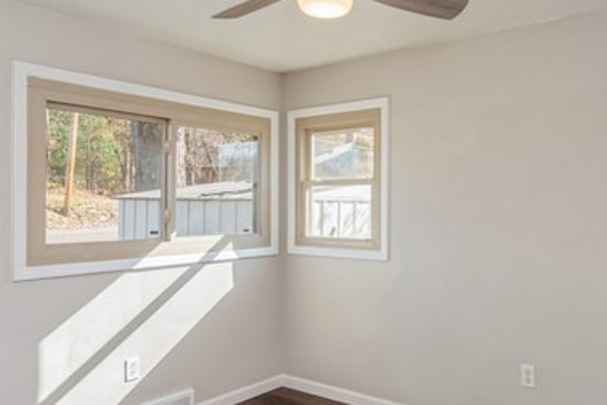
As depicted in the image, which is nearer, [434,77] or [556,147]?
[556,147]

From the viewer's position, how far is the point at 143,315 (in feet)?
11.7

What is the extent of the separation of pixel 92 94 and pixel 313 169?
5.56 feet

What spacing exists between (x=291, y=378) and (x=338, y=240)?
120cm

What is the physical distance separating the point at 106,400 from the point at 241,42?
2353 mm

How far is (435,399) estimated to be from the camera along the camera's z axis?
344 centimetres

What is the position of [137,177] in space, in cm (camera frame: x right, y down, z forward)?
(-104, -16, 365)

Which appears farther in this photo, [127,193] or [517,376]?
[127,193]

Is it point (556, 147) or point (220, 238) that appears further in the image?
point (220, 238)

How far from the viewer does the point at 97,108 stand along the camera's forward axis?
3.39m

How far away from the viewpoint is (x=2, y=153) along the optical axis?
9.83 ft

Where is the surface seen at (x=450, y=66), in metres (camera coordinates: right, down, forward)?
(0.95, -0.88, 3.39)

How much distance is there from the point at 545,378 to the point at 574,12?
2070mm

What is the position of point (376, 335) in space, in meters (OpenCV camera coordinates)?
(0.53, 0.95, 3.79)

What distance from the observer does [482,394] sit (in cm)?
321

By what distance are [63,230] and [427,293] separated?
2.23m

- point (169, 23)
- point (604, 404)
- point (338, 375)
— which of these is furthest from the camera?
point (338, 375)

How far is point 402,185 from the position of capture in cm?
365

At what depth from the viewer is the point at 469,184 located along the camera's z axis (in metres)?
3.29

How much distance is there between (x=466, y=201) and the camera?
3302 millimetres

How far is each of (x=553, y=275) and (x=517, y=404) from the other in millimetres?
813

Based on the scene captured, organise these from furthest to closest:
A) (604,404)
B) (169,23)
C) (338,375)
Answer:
(338,375) → (169,23) → (604,404)

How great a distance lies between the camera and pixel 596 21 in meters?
2.75
